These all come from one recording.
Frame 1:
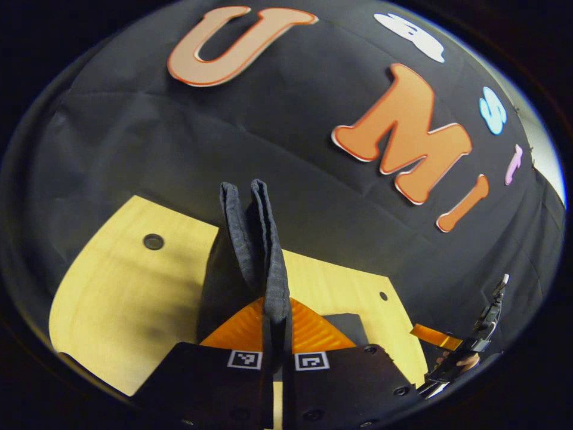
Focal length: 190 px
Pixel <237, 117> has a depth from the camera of 32.7 centimeters.
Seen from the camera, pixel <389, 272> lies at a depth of 73.7 centimeters.
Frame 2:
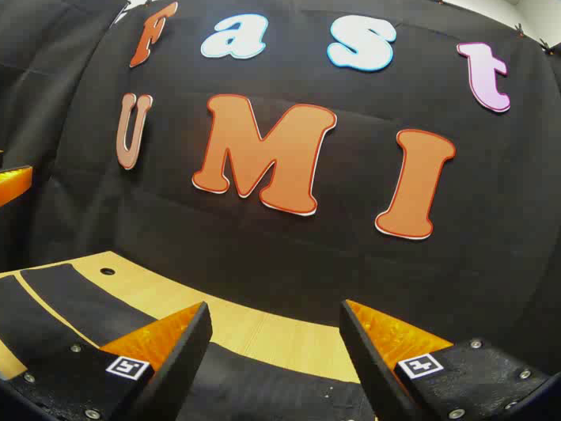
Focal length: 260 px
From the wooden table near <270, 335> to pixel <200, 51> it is 91.0 centimeters.
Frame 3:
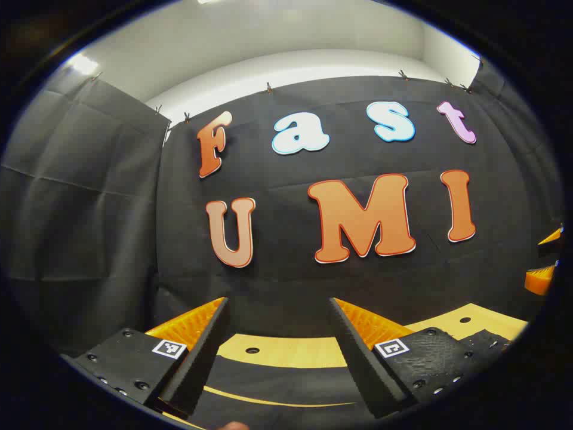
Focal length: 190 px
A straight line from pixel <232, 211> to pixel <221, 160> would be 27.0 centimeters long.
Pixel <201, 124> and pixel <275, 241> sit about 77.7 centimeters from each other.
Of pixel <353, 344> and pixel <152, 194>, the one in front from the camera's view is pixel <353, 344>.
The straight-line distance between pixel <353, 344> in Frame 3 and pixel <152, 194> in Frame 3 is 96.9 centimeters.
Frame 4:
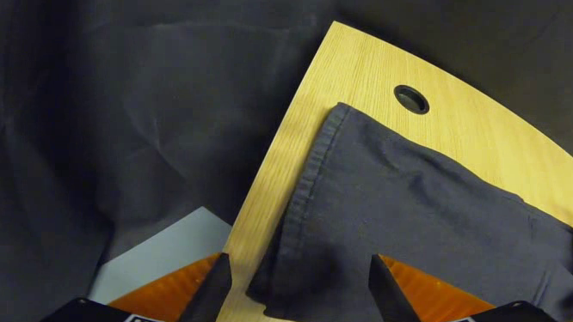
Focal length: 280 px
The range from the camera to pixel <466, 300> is 8.0 centimeters.
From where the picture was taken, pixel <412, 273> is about 11.3 centimeters away.
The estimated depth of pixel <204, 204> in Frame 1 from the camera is 49.3 centimeters.
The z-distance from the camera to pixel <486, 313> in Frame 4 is 6.2 centimeters.
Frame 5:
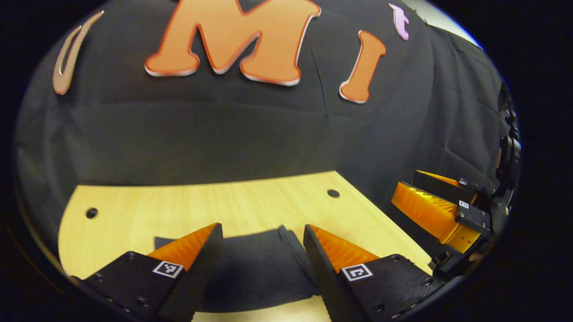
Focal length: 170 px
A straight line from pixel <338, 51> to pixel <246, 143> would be 39.9 centimeters long.
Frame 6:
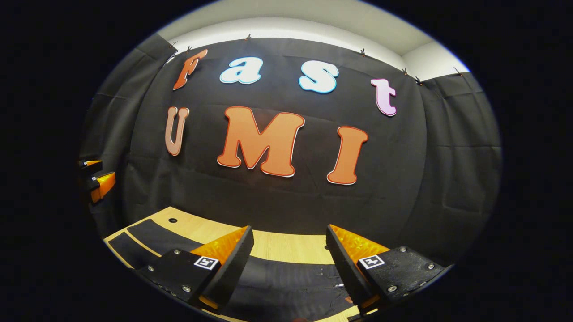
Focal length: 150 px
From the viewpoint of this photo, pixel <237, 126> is 53.5 centimeters away.
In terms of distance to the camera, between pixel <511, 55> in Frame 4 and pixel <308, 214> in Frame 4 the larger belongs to pixel <511, 55> in Frame 4.
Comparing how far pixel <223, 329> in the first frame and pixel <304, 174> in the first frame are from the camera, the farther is pixel <304, 174> in the first frame.
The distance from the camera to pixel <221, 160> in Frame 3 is 78.2 centimeters.
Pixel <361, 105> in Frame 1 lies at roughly 30.7 centimeters from the camera.
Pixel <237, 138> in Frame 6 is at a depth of 54.7 centimeters.
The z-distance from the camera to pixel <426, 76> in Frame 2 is 47.5 centimeters.
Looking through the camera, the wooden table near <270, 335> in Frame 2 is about 60.4 centimeters away.
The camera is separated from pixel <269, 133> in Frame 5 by 47.1 centimeters.
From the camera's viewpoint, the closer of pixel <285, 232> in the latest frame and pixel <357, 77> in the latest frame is pixel <357, 77> in the latest frame.
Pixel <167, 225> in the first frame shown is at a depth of 48.4 centimeters.
